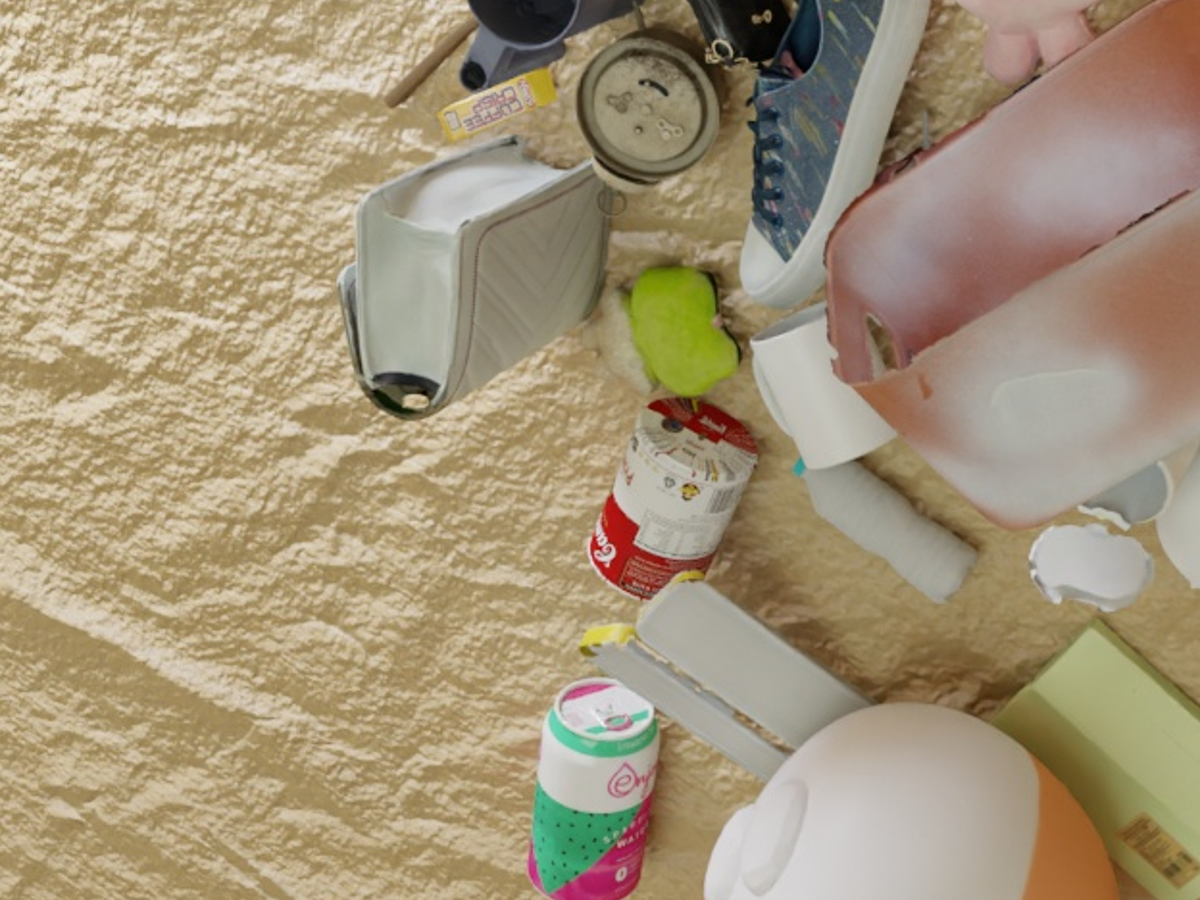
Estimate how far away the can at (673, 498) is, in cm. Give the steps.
Endpoints: (711, 405), (632, 597)
True size ≈ 14.4 cm
Size in pixels = sqrt((711 - 632)^2 + (597 - 405)^2) = 208 px
Focal length ≈ 1760 px
Distance = focal length * true size / size in pixels = 1760 * 14.4 / 208 = 121.8 cm
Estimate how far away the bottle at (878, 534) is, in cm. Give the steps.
Endpoints: (799, 459), (964, 583)
True size ≈ 13.9 cm
Size in pixels = sqrt((964 - 799)^2 + (583 - 459)^2) = 206 px
Distance = focal length * true size / size in pixels = 1760 * 13.9 / 206 = 118.8 cm
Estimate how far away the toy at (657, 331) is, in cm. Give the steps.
Endpoints: (593, 339), (735, 339)
True size ≈ 9.6 cm
Size in pixels = 735 - 593 = 142 px
Distance = focal length * true size / size in pixels = 1760 * 9.6 / 142 = 119.0 cm
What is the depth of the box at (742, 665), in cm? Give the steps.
Endpoints: (593, 627), (782, 763)
True size ≈ 16.3 cm
Size in pixels = sqrt((782 - 593)^2 + (763 - 627)^2) = 233 px
Distance = focal length * true size / size in pixels = 1760 * 16.3 / 233 = 123.1 cm
